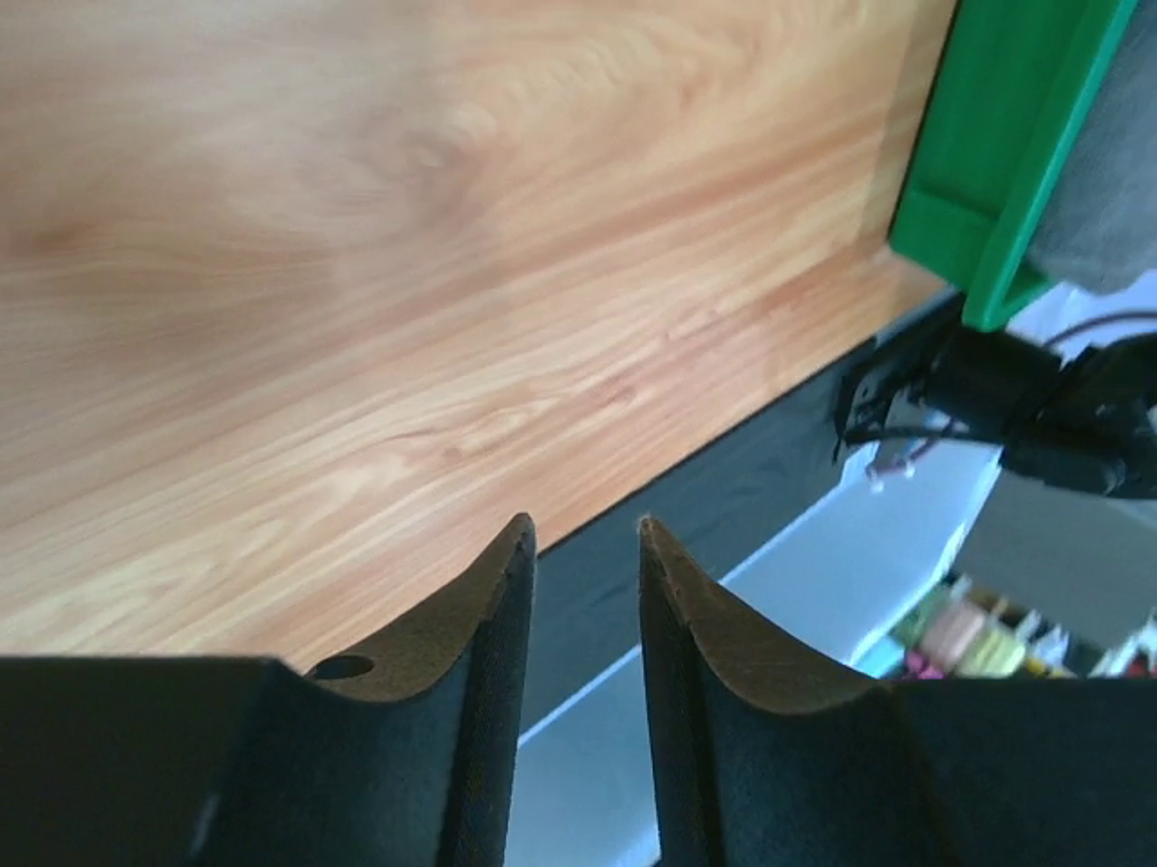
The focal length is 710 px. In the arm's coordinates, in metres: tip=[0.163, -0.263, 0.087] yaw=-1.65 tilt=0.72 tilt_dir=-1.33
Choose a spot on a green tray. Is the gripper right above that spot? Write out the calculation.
Green tray: at (1025, 62)
Spot straight below the gripper: (409, 381)
Offset right in the picture ≈ 0.238 m
Offset up in the picture ≈ 0.062 m
Picture right, in the arm's axes = (cos(yaw), sin(yaw)) = (cos(-1.65), sin(-1.65)) = (-0.079, -0.997)
Picture up, in the arm's axes = (-sin(yaw), cos(yaw)) = (0.997, -0.079)
Move = offset right × picture right + offset up × picture up = 0.238 × (-0.079, -0.997) + 0.062 × (0.997, -0.079) = (0.043, -0.242) m
Goal = tip + move = (0.163, -0.263) + (0.043, -0.242) = (0.206, -0.505) m
Distance to move = √(0.043² + (-0.242)²) = 0.246 m
Lined up (within 0.02 m)? 0.246 ≥ 0.02, so no
